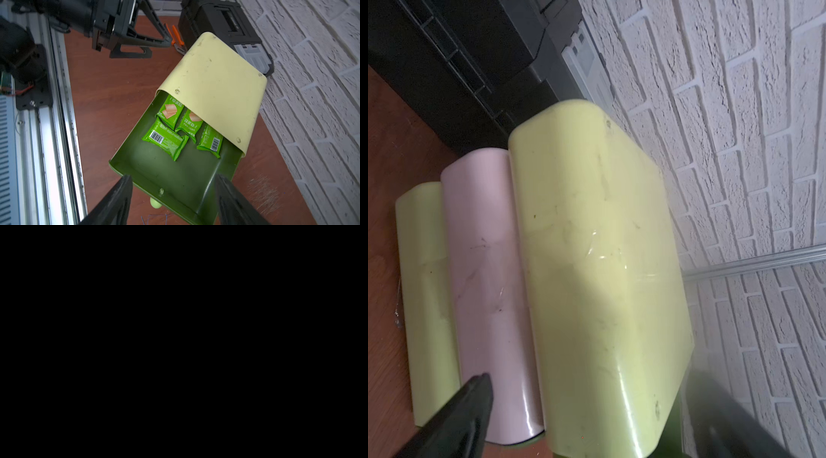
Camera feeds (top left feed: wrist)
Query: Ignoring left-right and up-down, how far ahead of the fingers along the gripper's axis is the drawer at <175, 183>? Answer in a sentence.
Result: The fingertips would come level with the drawer at <175, 183> after a forward move of 100 millimetres.
